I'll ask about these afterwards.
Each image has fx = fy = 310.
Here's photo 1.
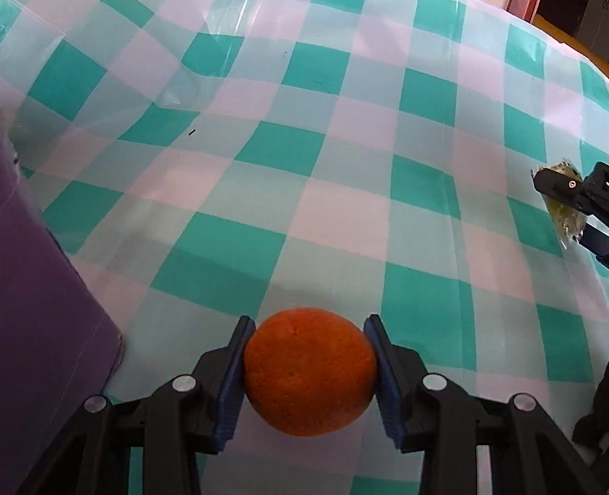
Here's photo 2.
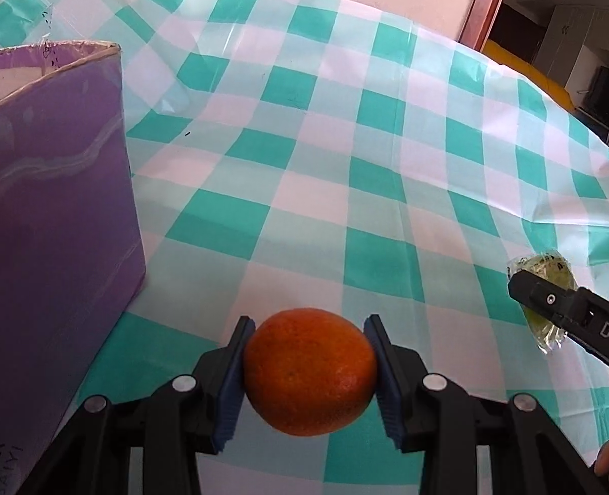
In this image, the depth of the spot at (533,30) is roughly 2.554 m.
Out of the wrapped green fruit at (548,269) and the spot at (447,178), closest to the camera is the wrapped green fruit at (548,269).
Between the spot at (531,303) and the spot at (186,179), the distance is 0.253 m.
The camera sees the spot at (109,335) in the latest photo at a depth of 0.128 m.
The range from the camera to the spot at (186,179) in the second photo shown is 0.229 m.
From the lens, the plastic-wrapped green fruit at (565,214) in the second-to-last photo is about 0.160 m away.
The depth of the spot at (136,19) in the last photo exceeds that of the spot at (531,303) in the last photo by 0.114 m.
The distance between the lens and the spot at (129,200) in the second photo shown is 0.118 m.
